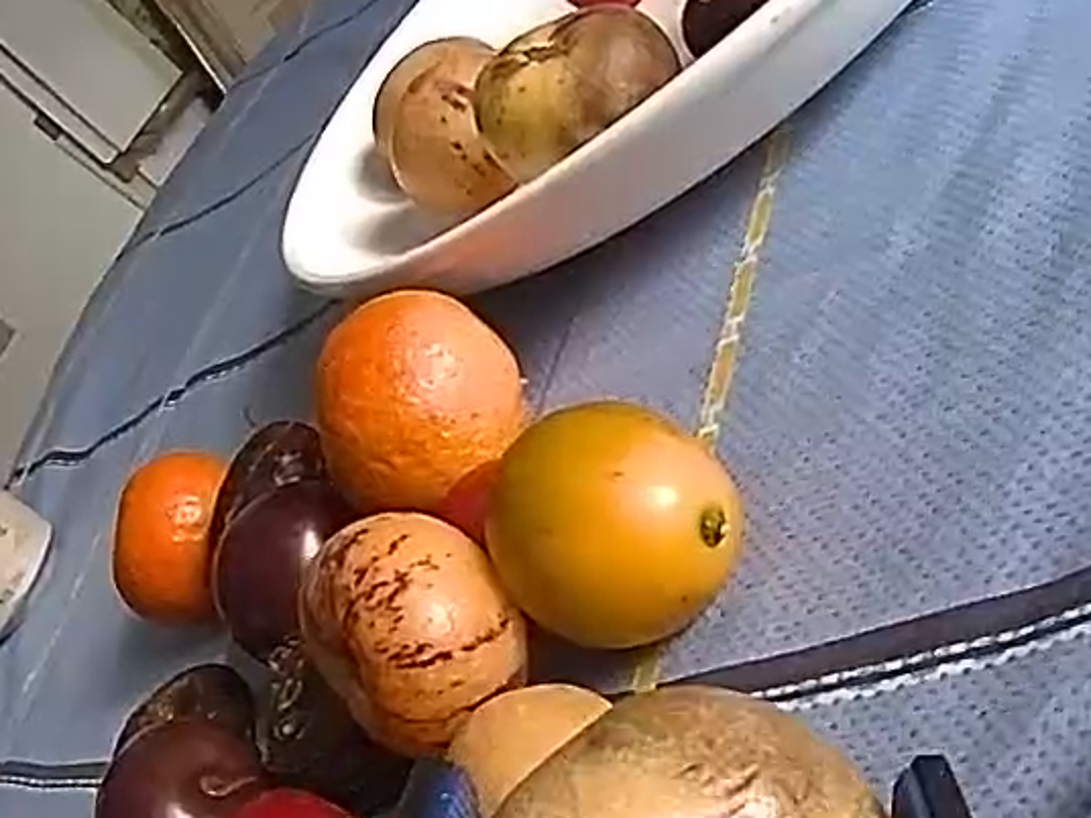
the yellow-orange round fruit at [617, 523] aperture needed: 0.038 m
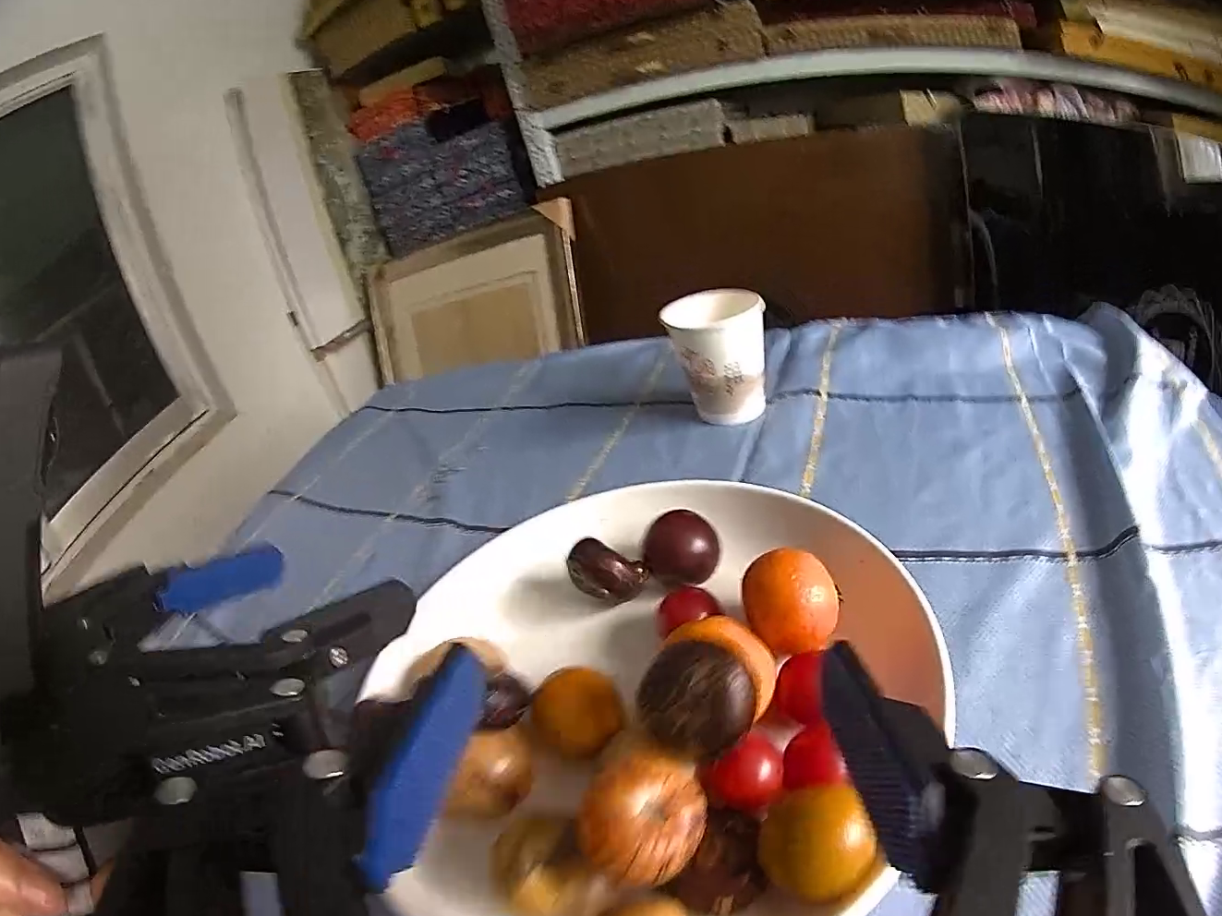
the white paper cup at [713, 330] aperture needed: 0.062 m
